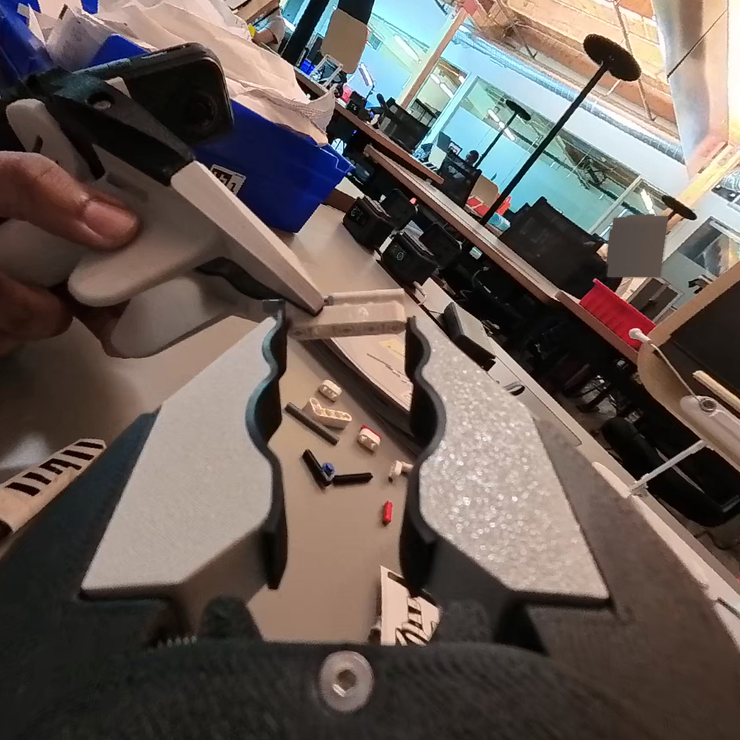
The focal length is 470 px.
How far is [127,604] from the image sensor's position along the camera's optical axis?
0.198ft

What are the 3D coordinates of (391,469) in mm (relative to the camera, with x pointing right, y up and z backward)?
(13, -65, -309)

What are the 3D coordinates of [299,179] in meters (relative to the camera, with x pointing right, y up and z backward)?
(-0.076, 0.202, -0.488)

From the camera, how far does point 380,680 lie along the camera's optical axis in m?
0.051

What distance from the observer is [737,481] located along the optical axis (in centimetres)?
164.3

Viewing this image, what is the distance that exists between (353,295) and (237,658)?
0.120 meters

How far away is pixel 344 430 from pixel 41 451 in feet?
0.574

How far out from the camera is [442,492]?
3.07 inches

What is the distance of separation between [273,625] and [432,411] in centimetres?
12.9

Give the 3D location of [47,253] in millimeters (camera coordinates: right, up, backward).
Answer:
(-117, 42, -162)

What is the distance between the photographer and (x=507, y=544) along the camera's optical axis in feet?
0.230

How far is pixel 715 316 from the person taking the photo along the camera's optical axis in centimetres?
42.8

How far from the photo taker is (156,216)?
0.154 meters

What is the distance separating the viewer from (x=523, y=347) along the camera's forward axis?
2.182 meters

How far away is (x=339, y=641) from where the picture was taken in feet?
0.636

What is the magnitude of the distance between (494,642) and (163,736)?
0.146ft
